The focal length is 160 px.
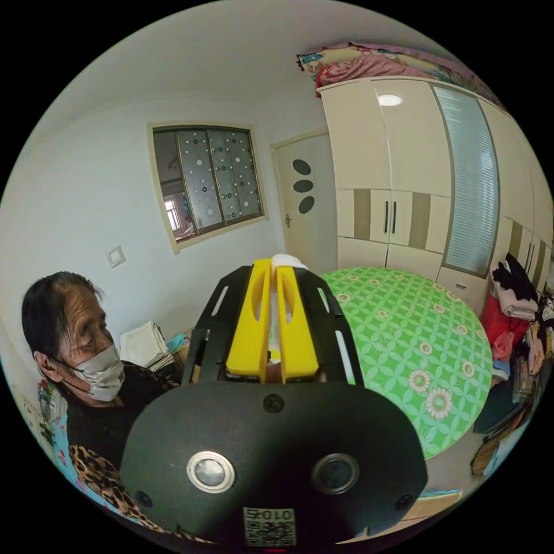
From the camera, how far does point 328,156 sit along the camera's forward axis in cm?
151.8

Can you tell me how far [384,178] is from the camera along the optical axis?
86.4 centimetres

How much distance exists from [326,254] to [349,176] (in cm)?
129.3

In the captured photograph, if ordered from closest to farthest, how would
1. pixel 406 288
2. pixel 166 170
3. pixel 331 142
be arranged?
1. pixel 406 288
2. pixel 331 142
3. pixel 166 170

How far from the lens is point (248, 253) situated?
2.32 meters

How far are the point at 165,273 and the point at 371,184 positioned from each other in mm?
2146

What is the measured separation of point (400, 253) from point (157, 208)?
230.5cm

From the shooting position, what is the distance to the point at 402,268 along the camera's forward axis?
1.08 m

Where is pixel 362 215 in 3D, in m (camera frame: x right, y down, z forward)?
(0.667, -0.543, 1.123)

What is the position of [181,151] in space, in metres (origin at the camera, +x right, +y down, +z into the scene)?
(-1.128, -1.534, 1.302)

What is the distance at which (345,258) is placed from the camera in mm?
1403

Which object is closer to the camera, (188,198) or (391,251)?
(391,251)

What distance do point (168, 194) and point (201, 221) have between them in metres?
0.53

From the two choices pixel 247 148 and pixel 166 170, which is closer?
pixel 166 170

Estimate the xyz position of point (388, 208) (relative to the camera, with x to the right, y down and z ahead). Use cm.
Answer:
(80.9, -55.3, 95.6)

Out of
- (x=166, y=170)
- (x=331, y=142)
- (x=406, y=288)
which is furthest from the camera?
(x=166, y=170)

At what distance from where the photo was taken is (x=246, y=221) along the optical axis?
7.132ft

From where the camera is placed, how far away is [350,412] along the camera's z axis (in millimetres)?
41

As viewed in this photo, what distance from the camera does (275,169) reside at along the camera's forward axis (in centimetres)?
208.7

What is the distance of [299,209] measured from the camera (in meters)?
2.21

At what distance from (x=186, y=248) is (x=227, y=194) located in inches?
35.14

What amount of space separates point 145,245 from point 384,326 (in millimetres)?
2071

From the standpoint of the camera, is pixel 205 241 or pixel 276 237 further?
pixel 276 237
